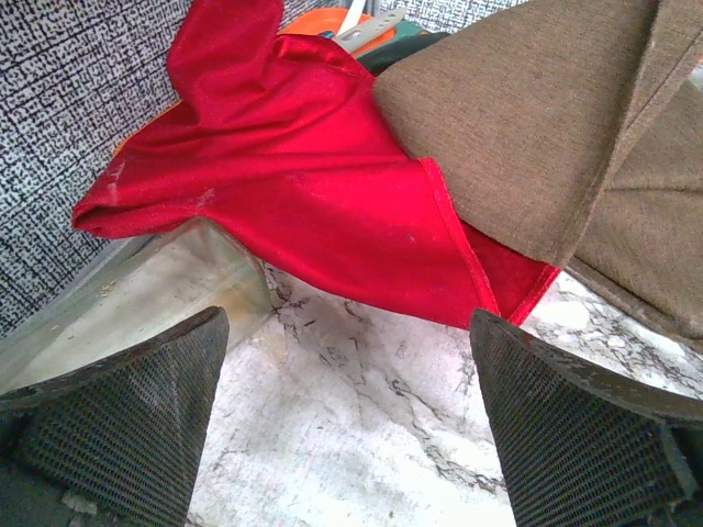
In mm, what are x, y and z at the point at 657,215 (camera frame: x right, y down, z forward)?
(199, -32, 276)

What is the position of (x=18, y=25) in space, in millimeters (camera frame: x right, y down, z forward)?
(-181, -130, 232)

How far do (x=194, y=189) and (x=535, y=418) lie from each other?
0.219 m

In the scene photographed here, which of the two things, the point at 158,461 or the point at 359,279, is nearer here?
the point at 158,461

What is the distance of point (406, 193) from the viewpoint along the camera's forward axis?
0.235 metres

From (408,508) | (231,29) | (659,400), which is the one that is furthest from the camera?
(231,29)

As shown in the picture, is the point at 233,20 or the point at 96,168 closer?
the point at 96,168

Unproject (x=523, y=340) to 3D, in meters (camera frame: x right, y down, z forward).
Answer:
(0.043, 0.019, 0.108)

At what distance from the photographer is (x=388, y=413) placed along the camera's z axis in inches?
8.49

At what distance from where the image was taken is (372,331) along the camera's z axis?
0.243 m

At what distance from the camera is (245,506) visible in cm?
18.8

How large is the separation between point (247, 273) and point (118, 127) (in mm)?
171

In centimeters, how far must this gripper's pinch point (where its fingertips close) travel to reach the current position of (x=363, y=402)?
8.7

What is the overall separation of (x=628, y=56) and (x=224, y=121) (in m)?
0.256

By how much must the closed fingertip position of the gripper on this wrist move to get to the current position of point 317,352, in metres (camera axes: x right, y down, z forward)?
(-0.012, 0.030, 0.084)

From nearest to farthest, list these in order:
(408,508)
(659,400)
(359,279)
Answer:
(659,400), (408,508), (359,279)

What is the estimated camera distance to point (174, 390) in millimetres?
108

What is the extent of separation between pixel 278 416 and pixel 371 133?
0.210 meters

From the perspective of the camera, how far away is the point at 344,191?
23.7 cm

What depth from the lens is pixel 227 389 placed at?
0.719 feet

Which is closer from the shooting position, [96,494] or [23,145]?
[96,494]

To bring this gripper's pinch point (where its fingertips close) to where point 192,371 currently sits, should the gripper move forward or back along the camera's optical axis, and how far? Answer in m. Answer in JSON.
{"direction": "back", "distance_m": 0.030}

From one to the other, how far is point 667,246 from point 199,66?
0.339 m

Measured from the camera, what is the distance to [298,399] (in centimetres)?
21.8

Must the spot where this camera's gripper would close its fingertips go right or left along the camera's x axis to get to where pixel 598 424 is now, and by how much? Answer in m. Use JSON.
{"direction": "right", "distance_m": 0.047}

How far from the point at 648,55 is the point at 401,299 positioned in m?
0.189

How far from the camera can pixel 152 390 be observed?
0.318ft
